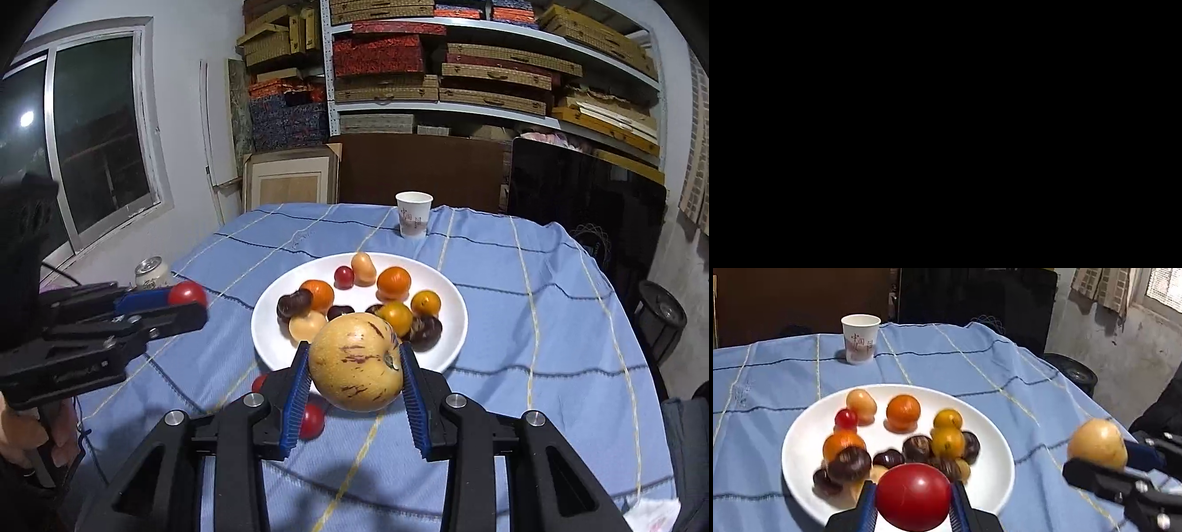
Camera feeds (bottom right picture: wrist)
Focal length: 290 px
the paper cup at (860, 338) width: 6 cm
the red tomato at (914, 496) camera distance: 11 cm
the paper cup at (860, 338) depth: 50 cm
